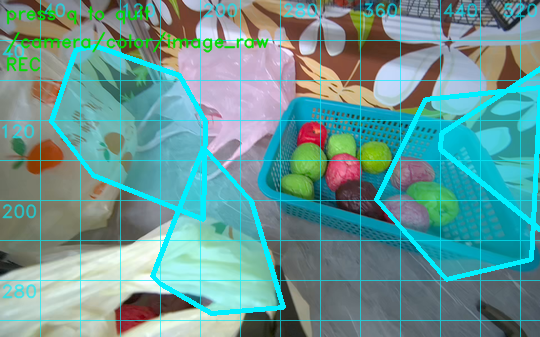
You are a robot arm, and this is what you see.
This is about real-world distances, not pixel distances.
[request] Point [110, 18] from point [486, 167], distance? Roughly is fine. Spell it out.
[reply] Ninety-five centimetres
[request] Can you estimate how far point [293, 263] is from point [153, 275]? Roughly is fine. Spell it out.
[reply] Twenty-eight centimetres
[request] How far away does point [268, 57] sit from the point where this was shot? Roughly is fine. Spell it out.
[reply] Forty-two centimetres
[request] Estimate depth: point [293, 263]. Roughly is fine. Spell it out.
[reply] Thirty-two centimetres
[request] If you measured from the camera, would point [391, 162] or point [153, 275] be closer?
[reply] Point [153, 275]
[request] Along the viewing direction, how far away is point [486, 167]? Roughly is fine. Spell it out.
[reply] Thirty centimetres
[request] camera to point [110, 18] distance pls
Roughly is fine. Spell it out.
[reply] Fifty-six centimetres
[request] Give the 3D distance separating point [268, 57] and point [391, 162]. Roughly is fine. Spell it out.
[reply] Thirty-four centimetres
